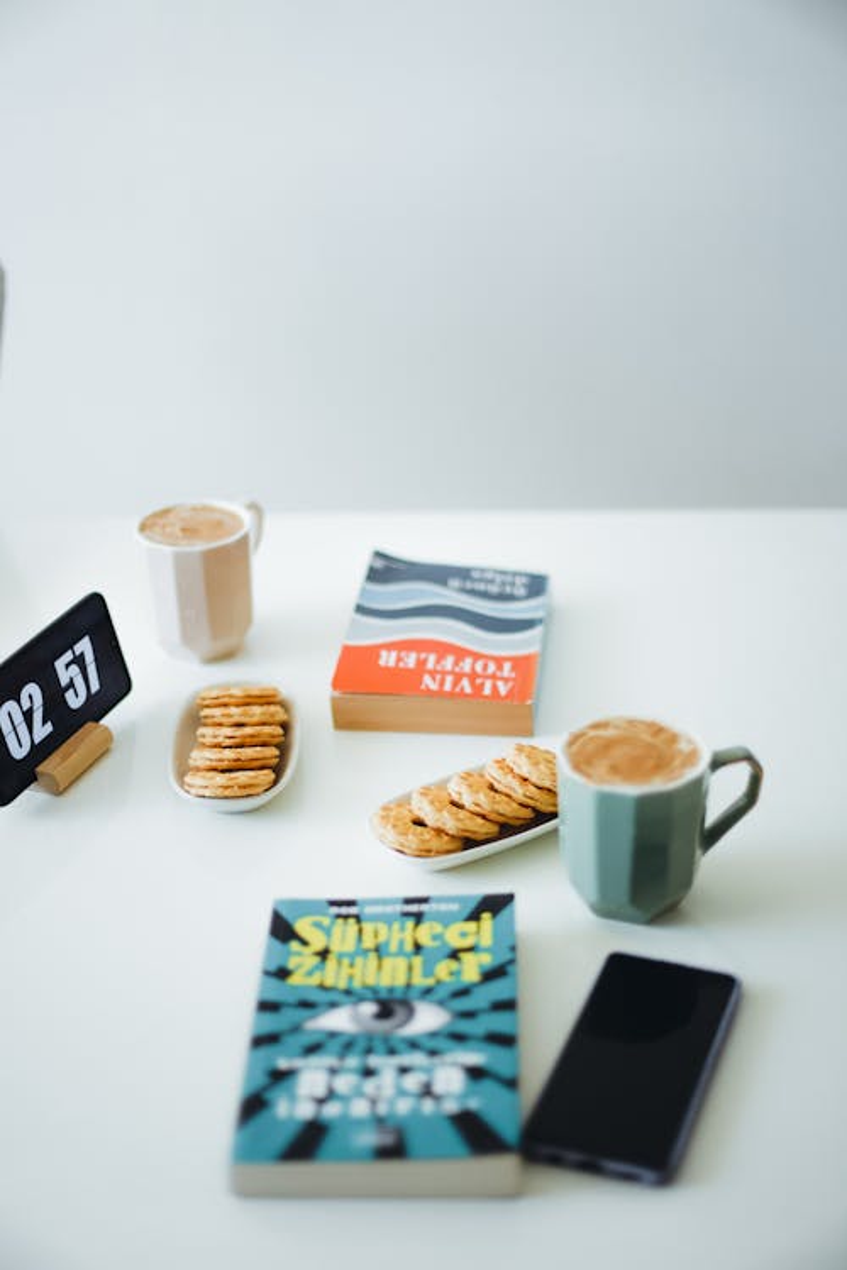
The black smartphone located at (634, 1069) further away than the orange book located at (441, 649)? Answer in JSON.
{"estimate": false}

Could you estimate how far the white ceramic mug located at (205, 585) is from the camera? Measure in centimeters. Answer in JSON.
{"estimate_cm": 144.6}

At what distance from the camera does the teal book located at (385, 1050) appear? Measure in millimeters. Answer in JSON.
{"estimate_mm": 1106}

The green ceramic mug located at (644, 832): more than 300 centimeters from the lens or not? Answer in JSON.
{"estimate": false}

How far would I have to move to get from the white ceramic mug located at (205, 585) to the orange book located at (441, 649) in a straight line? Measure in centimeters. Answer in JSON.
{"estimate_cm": 16.6}

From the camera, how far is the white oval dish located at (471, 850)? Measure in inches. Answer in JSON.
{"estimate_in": 49.2}

